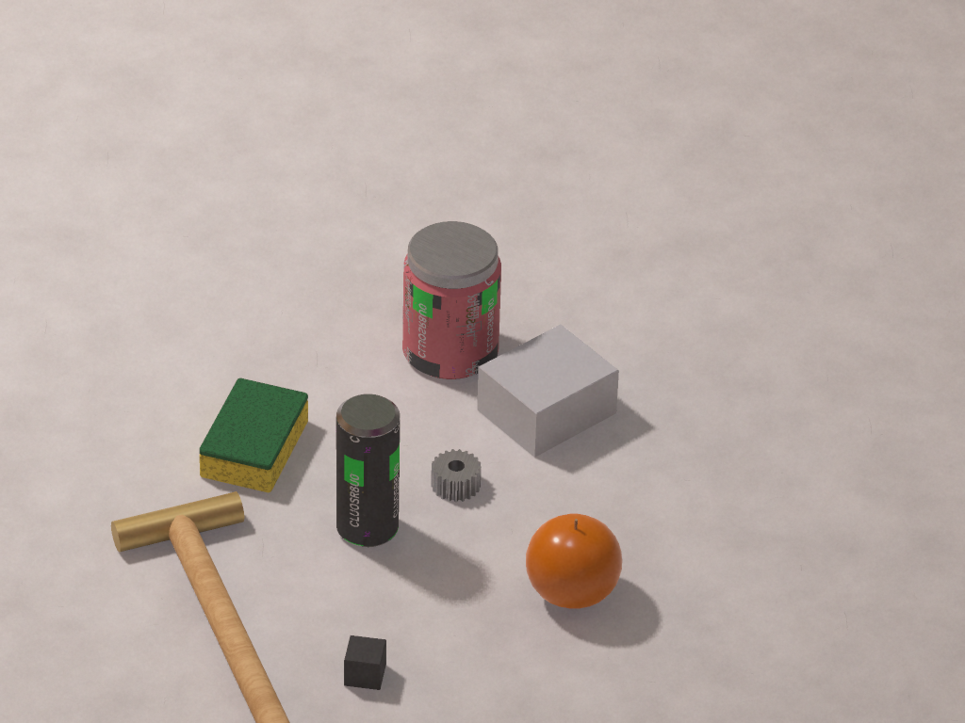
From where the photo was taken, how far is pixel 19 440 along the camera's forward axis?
3466 millimetres

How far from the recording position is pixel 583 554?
3.276 metres

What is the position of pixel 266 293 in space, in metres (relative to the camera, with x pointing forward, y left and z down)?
(3.624, 0.197, -0.062)

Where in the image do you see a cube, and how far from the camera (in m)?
(365, 662), 3.229 m

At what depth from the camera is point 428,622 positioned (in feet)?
10.851

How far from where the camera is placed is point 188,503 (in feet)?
11.072

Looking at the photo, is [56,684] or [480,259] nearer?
[56,684]

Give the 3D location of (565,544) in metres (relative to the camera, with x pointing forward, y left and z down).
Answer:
(3.279, -0.069, 0.151)

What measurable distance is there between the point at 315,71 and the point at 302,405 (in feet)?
1.732

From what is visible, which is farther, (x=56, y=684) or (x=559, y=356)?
(x=559, y=356)

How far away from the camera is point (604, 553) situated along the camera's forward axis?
3.284 m

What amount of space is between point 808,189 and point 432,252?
45.1 centimetres

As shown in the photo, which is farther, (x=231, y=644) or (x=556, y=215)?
(x=556, y=215)

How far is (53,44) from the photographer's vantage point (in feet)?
12.803

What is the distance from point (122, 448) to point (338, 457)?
238mm

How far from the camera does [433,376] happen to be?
11.592ft

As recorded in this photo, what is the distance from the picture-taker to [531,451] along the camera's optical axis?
3.463 metres

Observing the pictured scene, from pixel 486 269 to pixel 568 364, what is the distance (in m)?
0.110

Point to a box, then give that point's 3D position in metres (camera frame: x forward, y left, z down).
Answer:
(547, 390), at (3.453, -0.057, 0.025)
